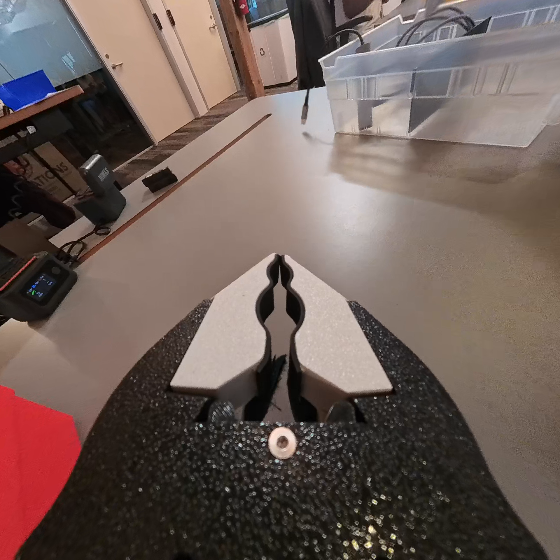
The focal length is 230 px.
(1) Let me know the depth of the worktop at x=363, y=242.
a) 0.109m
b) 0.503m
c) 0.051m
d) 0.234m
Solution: d
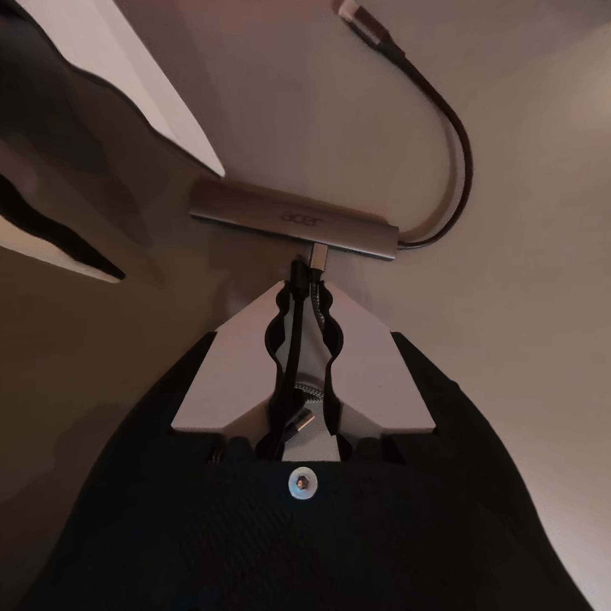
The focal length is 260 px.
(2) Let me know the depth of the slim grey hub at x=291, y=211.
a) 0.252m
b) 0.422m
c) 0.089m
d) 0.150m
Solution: d
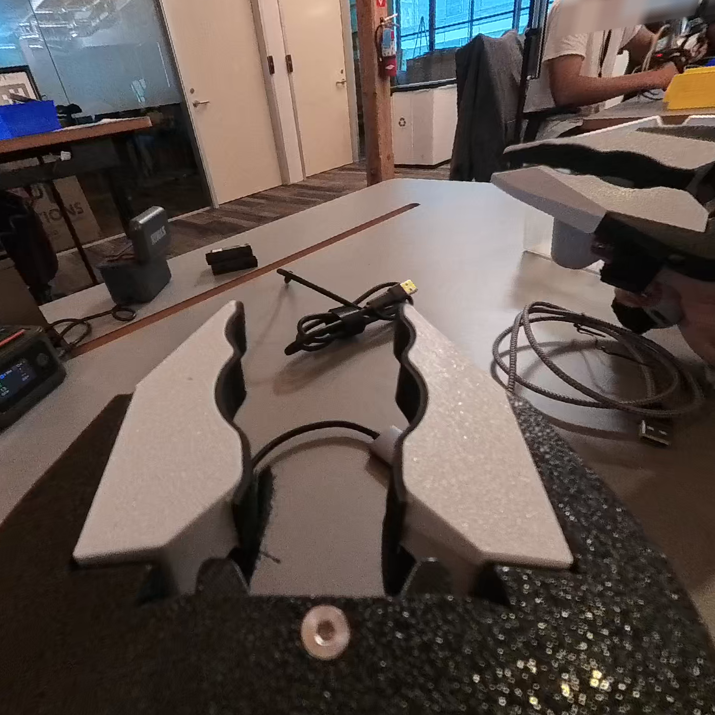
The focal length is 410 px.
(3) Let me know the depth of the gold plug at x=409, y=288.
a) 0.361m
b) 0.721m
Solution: a
